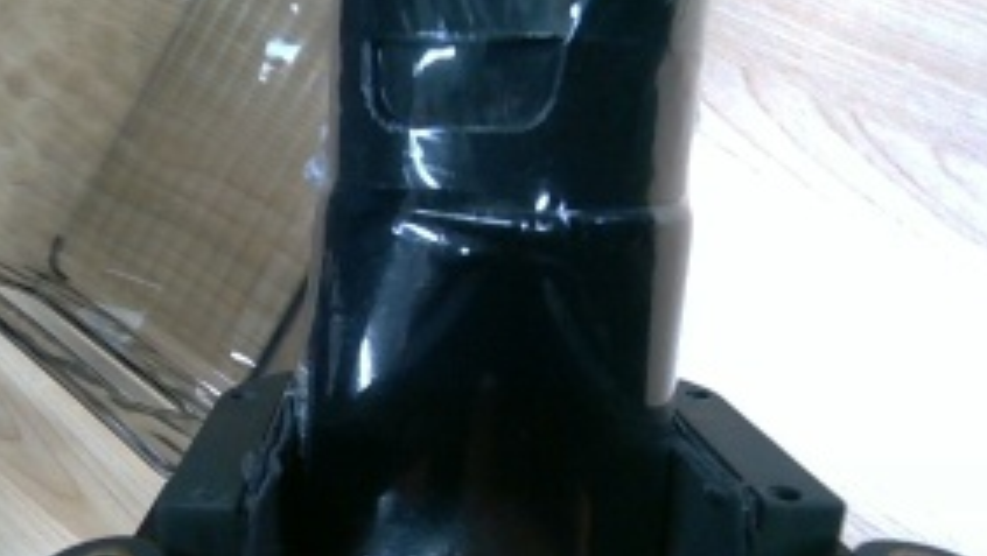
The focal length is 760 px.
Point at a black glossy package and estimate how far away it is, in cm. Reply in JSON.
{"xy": [484, 382], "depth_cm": 7.4}
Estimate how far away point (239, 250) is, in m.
0.269
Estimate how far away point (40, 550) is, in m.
0.292
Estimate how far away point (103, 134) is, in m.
0.290
